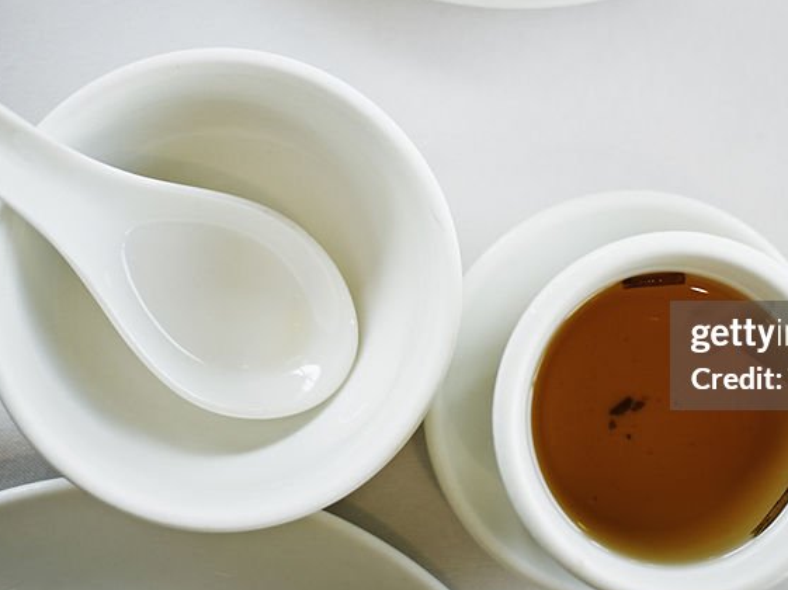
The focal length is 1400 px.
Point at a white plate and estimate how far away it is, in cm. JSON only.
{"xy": [488, 344], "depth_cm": 34.8}
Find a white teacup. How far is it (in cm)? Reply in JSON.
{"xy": [610, 562], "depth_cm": 30.9}
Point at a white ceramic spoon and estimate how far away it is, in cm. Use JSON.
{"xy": [150, 252], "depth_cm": 32.6}
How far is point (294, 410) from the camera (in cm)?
32.5
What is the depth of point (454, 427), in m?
0.354
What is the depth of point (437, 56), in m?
0.372
